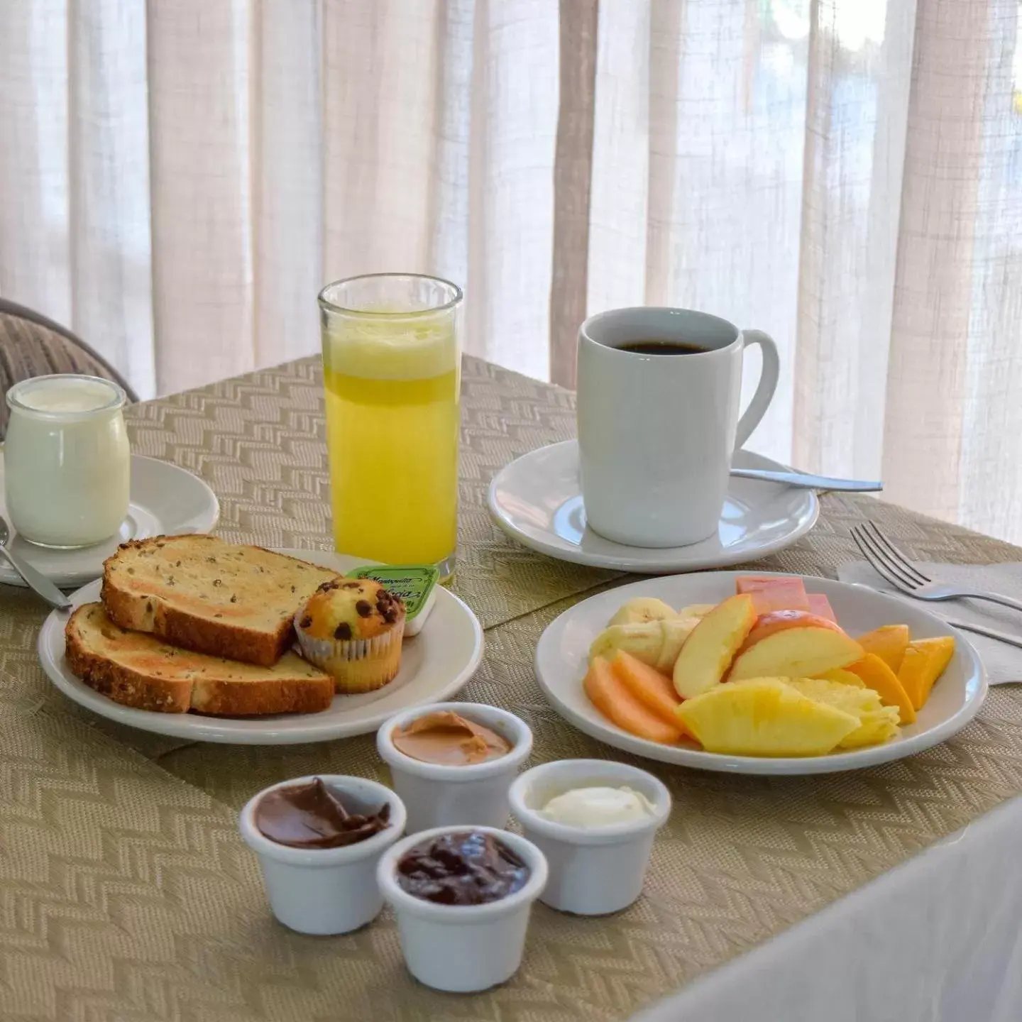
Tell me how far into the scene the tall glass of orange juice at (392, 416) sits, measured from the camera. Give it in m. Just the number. 1.043
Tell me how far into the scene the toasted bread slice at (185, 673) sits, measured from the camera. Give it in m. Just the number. 0.915
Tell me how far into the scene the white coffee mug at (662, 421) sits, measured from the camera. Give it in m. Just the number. 1.053
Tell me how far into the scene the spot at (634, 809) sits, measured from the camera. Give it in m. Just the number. 0.803
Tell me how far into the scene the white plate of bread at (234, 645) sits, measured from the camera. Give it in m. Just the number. 0.931
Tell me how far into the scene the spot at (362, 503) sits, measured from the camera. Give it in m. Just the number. 1.062
